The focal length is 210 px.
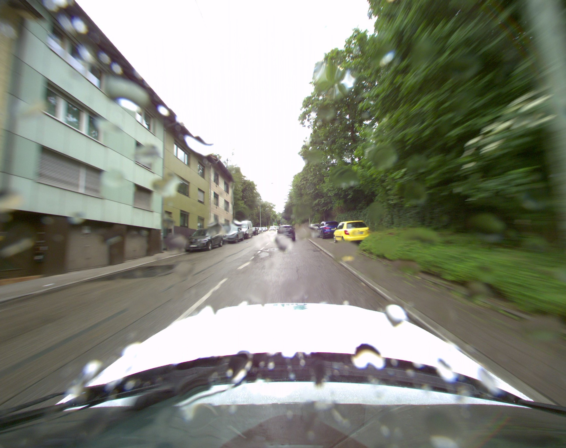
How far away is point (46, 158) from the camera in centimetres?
806

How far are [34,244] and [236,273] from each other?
7.61m

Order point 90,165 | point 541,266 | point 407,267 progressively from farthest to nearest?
point 90,165, point 407,267, point 541,266

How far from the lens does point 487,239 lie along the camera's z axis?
5.63 meters

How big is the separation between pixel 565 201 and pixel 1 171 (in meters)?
13.1

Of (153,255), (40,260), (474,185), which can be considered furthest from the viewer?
(153,255)

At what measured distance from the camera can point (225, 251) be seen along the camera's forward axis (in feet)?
46.1

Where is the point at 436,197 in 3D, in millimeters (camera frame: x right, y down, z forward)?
(4910, -822, 6946)

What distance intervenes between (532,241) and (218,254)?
468 inches

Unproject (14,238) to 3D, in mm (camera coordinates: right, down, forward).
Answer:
(-9138, 532, 7099)

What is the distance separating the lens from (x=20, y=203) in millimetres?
7019

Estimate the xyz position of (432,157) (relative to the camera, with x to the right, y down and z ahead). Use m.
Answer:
(3.99, -1.75, 5.82)

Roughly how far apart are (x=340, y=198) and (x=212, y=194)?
1465 centimetres

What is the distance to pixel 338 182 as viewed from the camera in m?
18.2

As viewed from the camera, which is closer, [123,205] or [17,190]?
[17,190]

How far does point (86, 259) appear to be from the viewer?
9535mm

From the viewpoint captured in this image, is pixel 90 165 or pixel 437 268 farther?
pixel 90 165

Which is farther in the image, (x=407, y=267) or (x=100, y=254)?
(x=100, y=254)

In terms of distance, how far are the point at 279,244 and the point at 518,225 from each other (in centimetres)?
1449

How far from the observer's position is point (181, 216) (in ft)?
60.9

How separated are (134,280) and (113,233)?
20.1 ft

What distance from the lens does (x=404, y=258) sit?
6.05 metres

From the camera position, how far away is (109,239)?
35.4ft
